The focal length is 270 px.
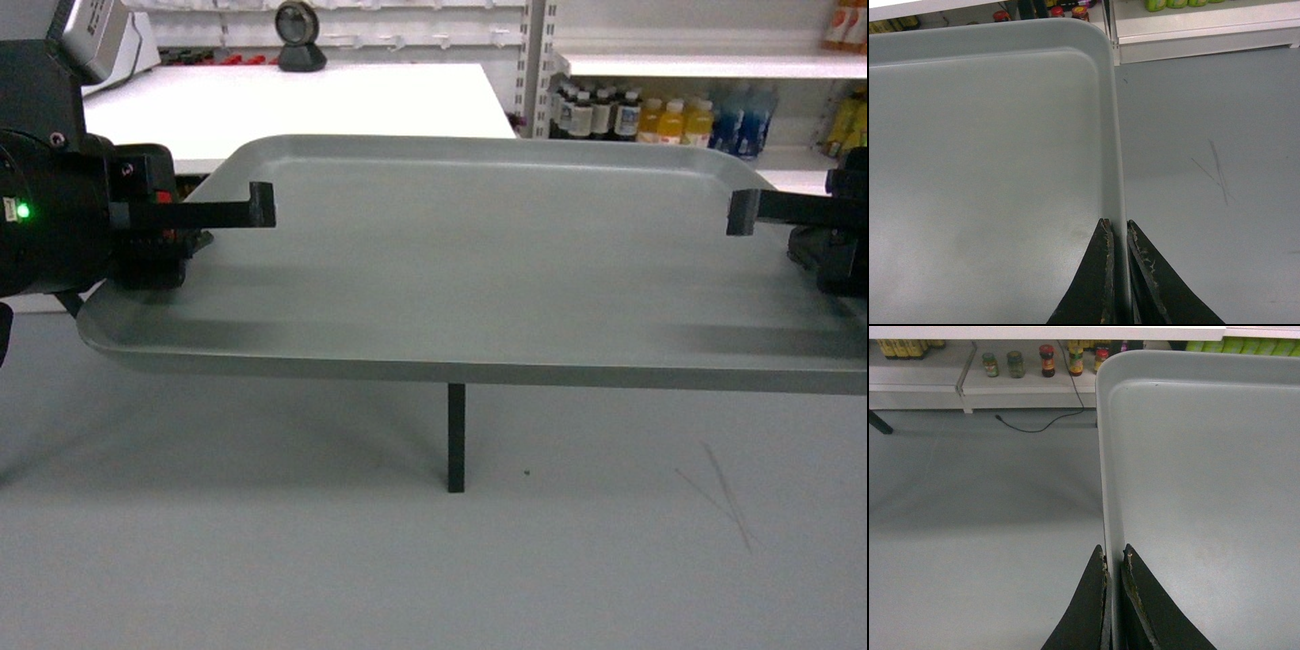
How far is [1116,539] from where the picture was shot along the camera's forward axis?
0.108 metres

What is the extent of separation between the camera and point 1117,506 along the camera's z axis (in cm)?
12.3

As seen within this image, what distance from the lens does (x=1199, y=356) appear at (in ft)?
0.539

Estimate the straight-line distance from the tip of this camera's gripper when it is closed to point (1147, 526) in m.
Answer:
0.024

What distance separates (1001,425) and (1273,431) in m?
1.379

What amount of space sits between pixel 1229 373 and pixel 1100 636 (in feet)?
0.568

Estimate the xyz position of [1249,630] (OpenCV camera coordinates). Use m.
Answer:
(0.057, 0.048, 0.094)

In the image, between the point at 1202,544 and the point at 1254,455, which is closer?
the point at 1202,544

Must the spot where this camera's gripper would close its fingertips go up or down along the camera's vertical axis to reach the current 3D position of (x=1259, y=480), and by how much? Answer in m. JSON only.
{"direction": "up", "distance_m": 0.029}

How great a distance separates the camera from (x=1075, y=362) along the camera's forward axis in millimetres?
1307

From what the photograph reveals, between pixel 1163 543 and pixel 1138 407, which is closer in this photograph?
pixel 1163 543

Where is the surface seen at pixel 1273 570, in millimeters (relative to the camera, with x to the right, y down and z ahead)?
(73, 31, 105)

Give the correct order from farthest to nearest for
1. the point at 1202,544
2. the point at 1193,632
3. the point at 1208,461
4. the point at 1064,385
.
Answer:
the point at 1064,385 > the point at 1208,461 > the point at 1202,544 > the point at 1193,632

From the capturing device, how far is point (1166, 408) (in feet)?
0.520

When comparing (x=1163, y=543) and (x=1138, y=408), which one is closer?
(x=1163, y=543)

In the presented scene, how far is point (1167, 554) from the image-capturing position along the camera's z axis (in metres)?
0.108

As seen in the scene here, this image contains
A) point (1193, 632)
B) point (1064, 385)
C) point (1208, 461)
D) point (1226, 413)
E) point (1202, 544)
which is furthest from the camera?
point (1064, 385)

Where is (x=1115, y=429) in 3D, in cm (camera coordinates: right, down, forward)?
(1.5, -3.6, 15.2)

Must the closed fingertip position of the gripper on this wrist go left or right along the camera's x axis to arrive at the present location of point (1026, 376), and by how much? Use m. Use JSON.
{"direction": "left", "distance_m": 0.320}

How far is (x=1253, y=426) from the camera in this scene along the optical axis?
15.2 centimetres

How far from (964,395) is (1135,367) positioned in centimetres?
138.2

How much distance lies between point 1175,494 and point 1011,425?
1.373 metres

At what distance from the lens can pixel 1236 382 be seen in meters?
0.171

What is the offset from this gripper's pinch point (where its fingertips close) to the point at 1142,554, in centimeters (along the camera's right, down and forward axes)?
(1.3, 0.2, 0.8)

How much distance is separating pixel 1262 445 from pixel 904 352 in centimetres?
171.4

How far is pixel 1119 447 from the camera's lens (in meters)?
0.145

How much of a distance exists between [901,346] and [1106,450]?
165.3 cm
